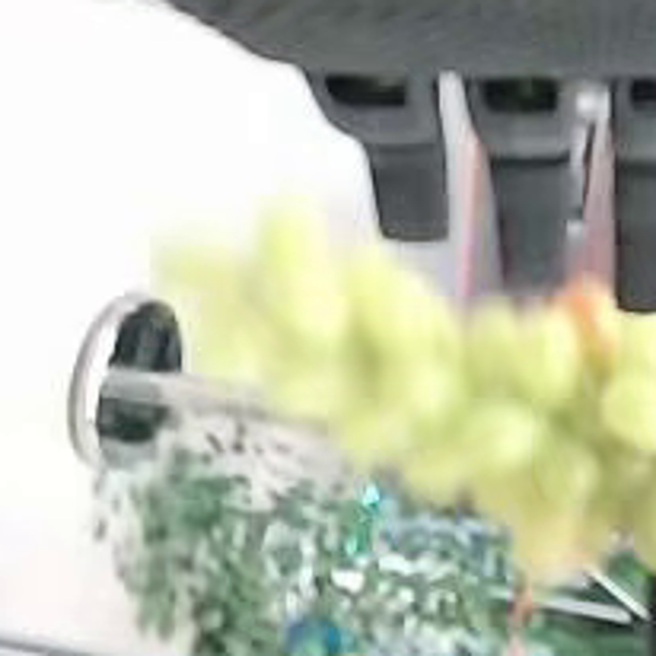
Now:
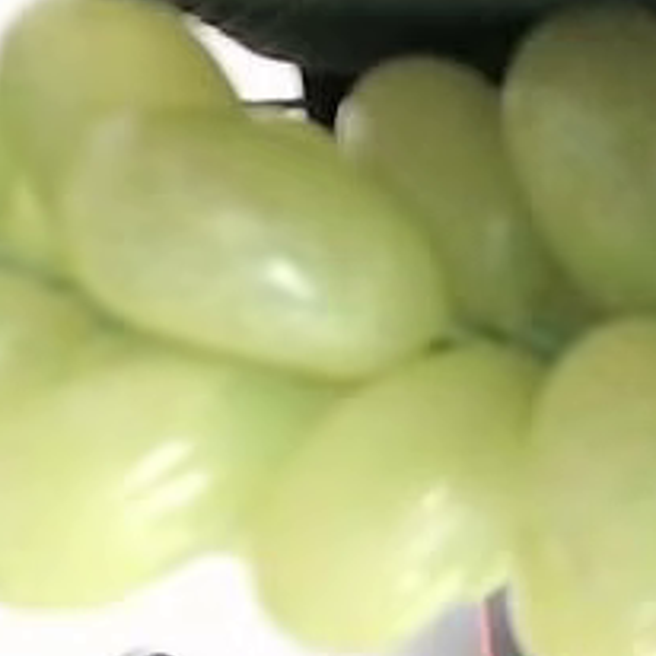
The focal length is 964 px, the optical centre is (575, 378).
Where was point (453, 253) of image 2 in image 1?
out of view
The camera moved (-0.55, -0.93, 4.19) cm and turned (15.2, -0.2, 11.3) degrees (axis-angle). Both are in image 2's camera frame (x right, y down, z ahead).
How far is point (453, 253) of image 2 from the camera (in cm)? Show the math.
Match in image 1: out of view, so can't triangulate
Depth ≈ 8.3 cm
